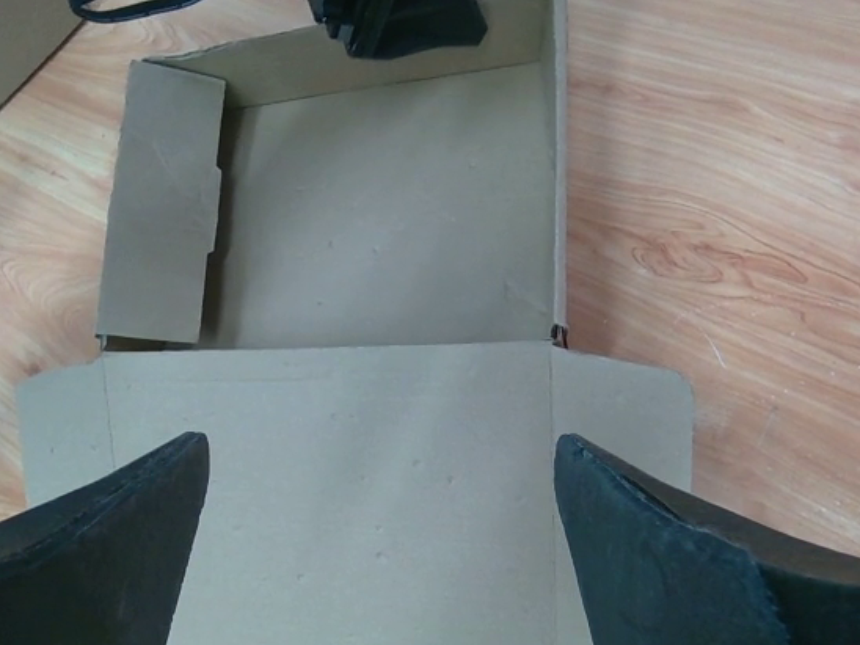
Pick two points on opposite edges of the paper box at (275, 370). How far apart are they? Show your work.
Actual size ~ 33.2 cm
Edge pixels: (57, 370), (663, 370)
Size in the image = 663 - 57 = 606 px
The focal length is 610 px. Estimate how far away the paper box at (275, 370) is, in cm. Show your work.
Depth = focal length * actual size / size in the image = 610 * 33.2 / 606 = 33.4 cm
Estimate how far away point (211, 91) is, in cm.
39.1
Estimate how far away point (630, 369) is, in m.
0.27
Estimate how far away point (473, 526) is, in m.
0.30
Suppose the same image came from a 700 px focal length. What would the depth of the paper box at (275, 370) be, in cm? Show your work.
Depth = focal length * actual size / size in the image = 700 * 33.2 / 606 = 38.3 cm
